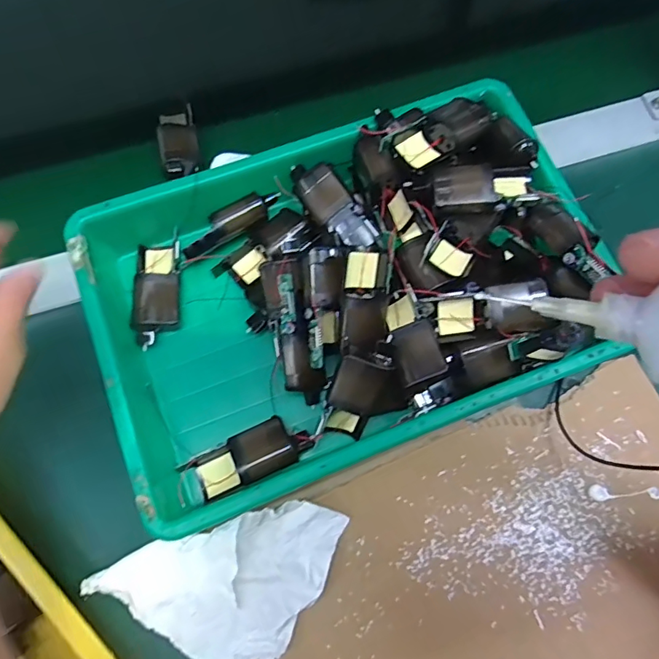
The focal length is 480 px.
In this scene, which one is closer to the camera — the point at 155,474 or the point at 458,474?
the point at 155,474

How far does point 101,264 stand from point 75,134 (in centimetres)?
133.6

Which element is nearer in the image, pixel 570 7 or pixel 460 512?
pixel 460 512

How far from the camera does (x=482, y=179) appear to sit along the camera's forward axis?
13.51 inches

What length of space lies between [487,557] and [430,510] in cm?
5.1

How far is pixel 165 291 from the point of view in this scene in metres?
0.385

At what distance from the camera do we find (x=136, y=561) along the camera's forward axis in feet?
1.125

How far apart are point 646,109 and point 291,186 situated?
0.367m

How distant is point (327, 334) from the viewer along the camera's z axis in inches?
14.31

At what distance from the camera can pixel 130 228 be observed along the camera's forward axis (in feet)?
1.345

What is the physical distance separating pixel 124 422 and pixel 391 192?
0.251m

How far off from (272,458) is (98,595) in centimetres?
15.7

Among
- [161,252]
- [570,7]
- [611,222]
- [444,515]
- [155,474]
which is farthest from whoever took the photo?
[570,7]

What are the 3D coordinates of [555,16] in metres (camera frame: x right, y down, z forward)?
(0.488, -0.675, 1.039)

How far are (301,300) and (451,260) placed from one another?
0.385ft

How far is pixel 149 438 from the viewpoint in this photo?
1.100 ft

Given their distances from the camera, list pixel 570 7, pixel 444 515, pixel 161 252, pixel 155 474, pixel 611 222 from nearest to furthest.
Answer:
pixel 155 474, pixel 444 515, pixel 161 252, pixel 611 222, pixel 570 7

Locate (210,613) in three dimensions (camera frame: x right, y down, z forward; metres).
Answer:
(-0.082, 0.196, 0.331)

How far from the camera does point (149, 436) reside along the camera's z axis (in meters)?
0.335

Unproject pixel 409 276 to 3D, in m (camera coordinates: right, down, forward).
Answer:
(0.060, -0.039, 0.358)

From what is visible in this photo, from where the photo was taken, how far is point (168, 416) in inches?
14.93

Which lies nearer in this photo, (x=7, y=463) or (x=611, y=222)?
(x=7, y=463)

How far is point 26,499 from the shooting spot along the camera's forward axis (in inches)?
14.16
